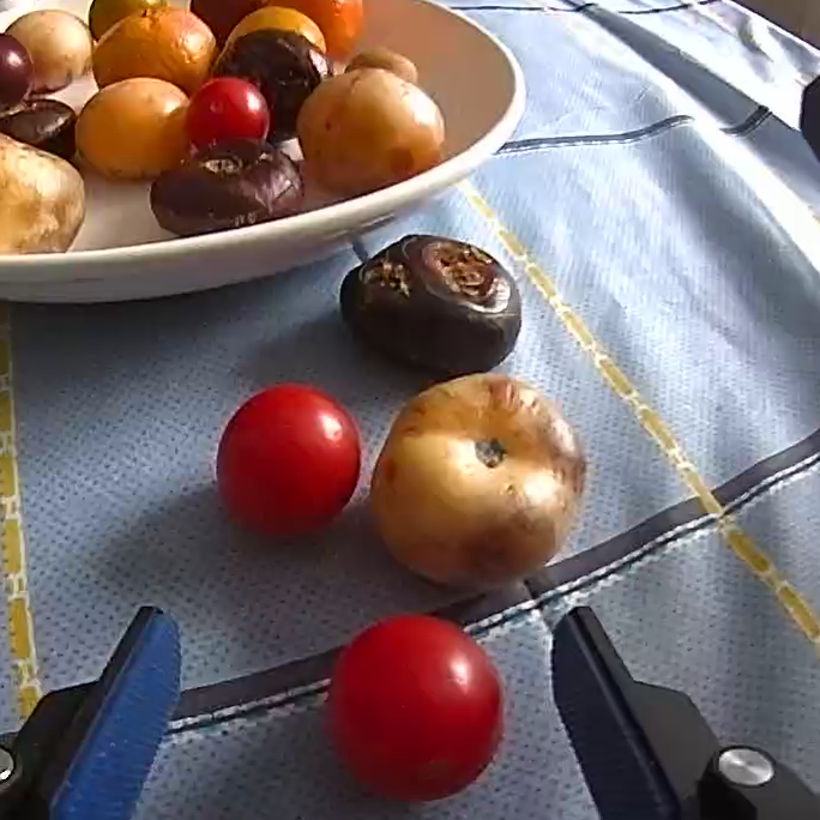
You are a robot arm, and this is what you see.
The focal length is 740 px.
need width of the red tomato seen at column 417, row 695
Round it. 0.03 meters
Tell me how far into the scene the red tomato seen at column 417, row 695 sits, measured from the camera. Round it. 0.11 meters
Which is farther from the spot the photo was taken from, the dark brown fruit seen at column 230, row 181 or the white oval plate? the dark brown fruit
